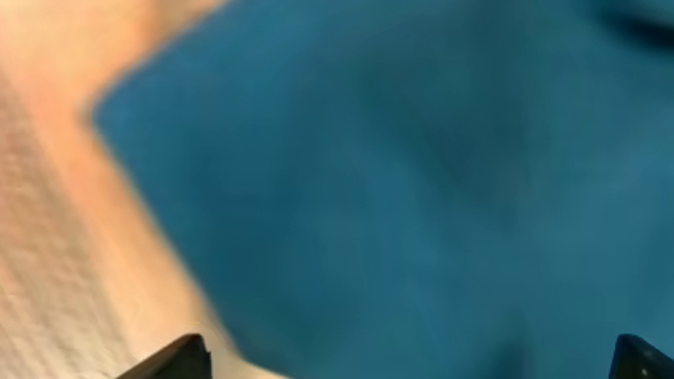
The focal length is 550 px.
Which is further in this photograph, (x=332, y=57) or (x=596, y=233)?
(x=596, y=233)

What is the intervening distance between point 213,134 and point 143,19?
0.03 m

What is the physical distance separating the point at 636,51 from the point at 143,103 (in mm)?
114

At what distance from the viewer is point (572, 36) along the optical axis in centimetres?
12.1

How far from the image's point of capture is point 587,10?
119mm

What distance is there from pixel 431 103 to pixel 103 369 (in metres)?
0.10

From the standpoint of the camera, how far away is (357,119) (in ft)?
0.40

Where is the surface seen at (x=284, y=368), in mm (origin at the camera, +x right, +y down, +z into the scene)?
(-13, 46, 144)

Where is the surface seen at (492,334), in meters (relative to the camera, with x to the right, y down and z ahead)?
(0.044, 0.041, 0.151)

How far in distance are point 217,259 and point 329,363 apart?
0.138ft

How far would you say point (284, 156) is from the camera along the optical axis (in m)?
0.12

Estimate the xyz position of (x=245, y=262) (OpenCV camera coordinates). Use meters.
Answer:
(-0.020, 0.017, 0.131)

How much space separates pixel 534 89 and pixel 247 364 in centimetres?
9.8

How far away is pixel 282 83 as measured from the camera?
0.12 metres

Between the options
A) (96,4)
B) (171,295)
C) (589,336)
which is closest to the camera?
(96,4)

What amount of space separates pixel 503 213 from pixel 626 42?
52 mm

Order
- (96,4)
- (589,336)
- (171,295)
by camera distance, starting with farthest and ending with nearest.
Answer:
(589,336) → (171,295) → (96,4)

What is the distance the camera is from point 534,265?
0.14m

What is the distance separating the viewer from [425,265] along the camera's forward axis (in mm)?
139

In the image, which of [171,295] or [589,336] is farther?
[589,336]

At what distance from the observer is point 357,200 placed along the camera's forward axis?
12.9 cm

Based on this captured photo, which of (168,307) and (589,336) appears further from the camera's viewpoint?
(589,336)

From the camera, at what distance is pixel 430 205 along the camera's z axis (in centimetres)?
13.3
